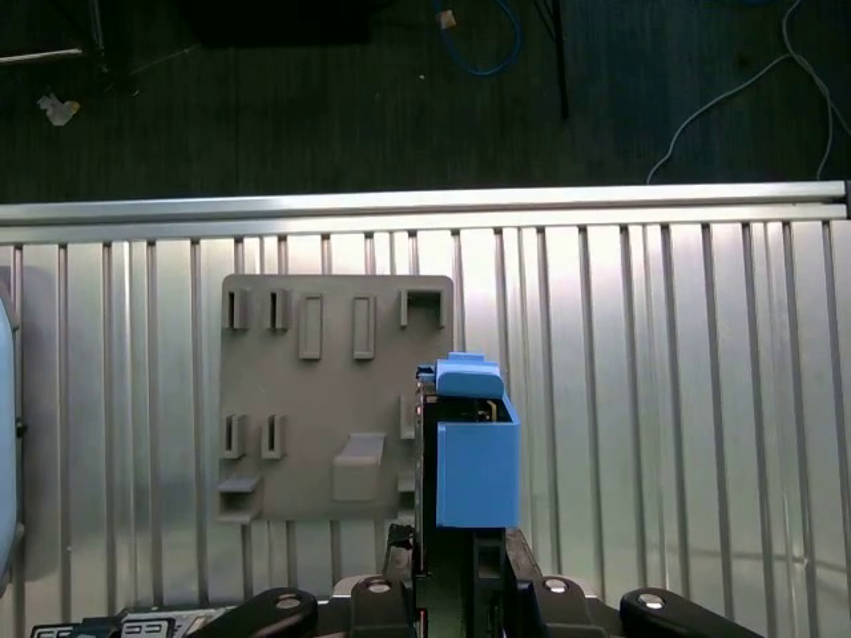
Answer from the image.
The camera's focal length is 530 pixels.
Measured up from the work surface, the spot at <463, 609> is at 36 cm.
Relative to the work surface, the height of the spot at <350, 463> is 14 cm.
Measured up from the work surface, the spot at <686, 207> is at 0 cm.
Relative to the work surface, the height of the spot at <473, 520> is 37 cm.
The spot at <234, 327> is 3 cm above the work surface.
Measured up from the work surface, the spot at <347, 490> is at 15 cm.
